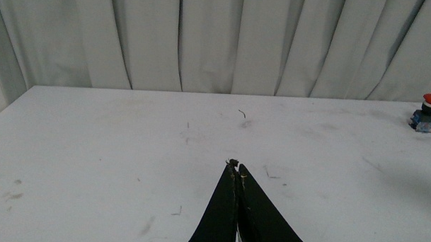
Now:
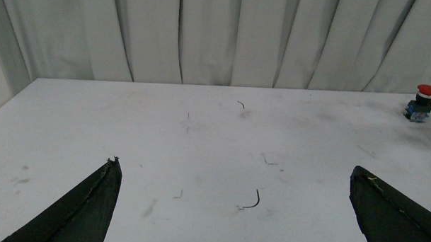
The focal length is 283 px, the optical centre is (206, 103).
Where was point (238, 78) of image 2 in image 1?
[239, 85]
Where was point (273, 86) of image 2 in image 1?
[275, 94]
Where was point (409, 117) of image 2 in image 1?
[415, 126]
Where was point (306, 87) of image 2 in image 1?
[309, 95]
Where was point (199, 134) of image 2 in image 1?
[199, 145]
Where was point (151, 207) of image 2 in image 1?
[148, 225]
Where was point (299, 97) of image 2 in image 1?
[302, 105]
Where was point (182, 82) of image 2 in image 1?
[181, 90]
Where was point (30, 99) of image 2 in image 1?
[26, 107]
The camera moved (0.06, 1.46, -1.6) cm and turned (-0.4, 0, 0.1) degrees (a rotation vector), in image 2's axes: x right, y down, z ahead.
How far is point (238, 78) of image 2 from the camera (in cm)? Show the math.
In image 1: (239, 85)
Lens distortion: small
Without the rotation = (239, 85) rotated by (0.4, 0, -0.1) degrees = (239, 83)
Shift in y = 83 - 78 = 5 px, too small to triangulate
Depth by eye ≈ 68.6 cm
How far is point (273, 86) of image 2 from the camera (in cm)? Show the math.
In image 1: (275, 94)
Lens distortion: small
Without the rotation = (275, 94) rotated by (0.4, 0, -0.1) degrees = (275, 92)
Shift in y = 92 - 86 = 6 px, too small to triangulate
Depth by eye ≈ 70.4 cm
